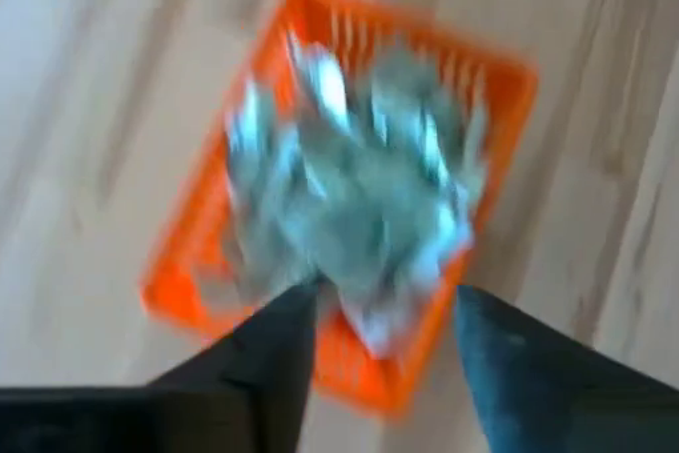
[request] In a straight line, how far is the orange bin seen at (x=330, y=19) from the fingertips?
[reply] ~13.5 cm
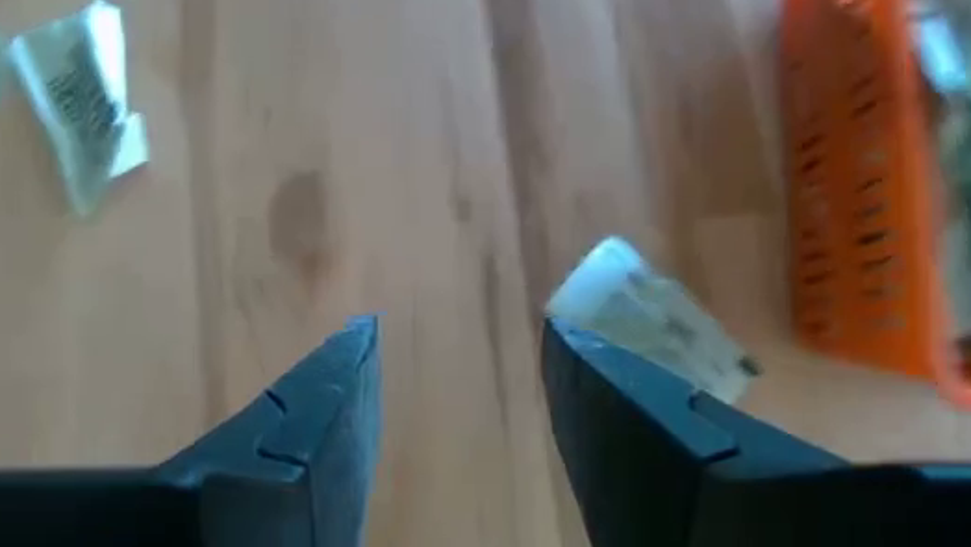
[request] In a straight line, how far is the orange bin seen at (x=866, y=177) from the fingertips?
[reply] ~12.0 cm
